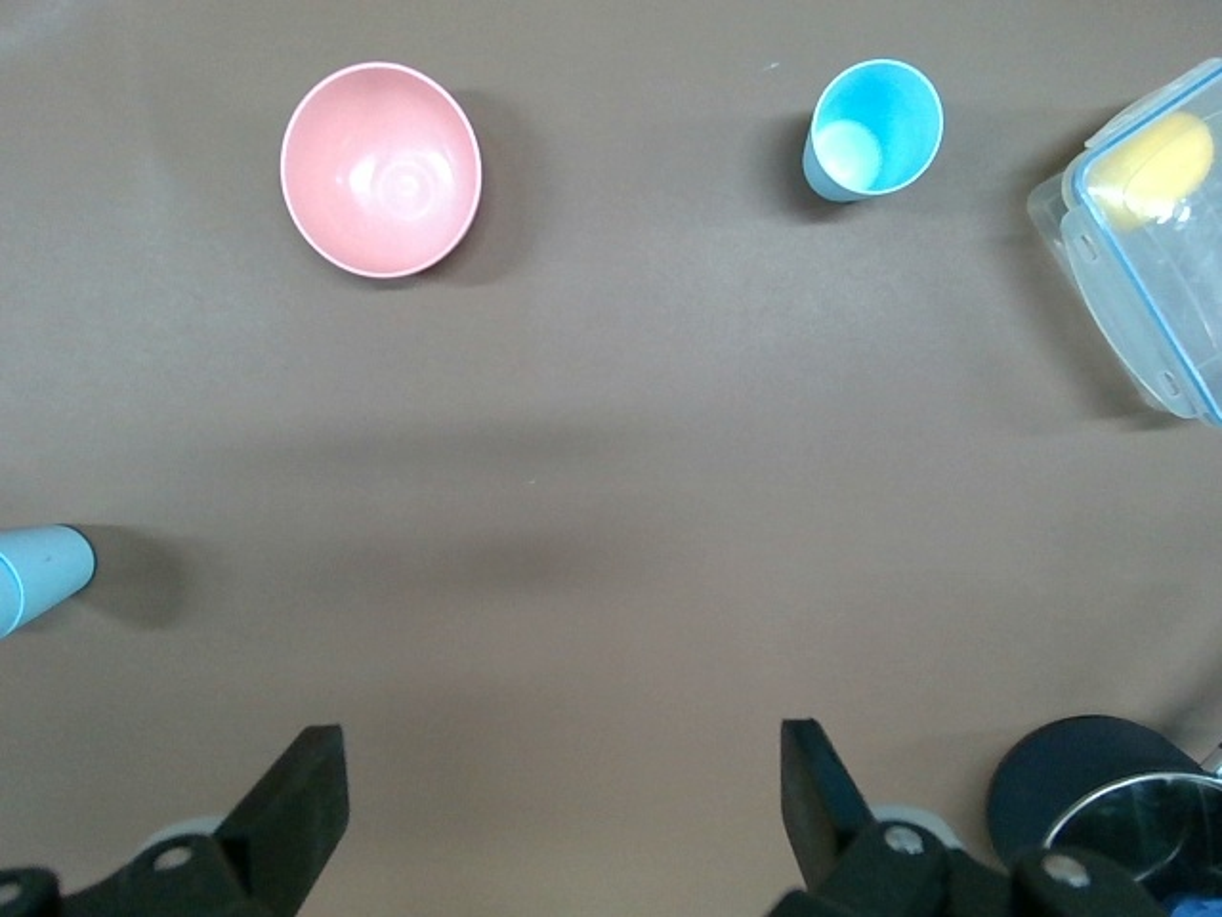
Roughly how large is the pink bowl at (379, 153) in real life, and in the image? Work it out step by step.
Real size ≈ 13.5 cm
Edge pixels: (380, 63), (380, 276)
Size in the image = 276 − 63 = 213 px
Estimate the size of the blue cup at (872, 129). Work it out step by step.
Real size ≈ 8.6 cm
Edge pixels: (872, 62), (872, 195)
Size in the image = 195 − 62 = 133 px
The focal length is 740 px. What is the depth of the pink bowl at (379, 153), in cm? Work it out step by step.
Distance = focal length × real size / size in the image = 740 × 13.5 / 213 = 46.9 cm
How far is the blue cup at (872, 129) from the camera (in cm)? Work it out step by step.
Distance = focal length × real size / size in the image = 740 × 8.6 / 133 = 47.8 cm
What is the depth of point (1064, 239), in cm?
47.9
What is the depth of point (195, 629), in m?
0.596
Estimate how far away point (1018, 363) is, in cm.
52.9
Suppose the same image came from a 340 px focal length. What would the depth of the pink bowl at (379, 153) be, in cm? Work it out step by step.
Distance = focal length × real size / size in the image = 340 × 13.5 / 213 = 21.5 cm
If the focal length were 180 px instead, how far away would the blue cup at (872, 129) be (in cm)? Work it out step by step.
Distance = focal length × real size / size in the image = 180 × 8.6 / 133 = 11.6 cm
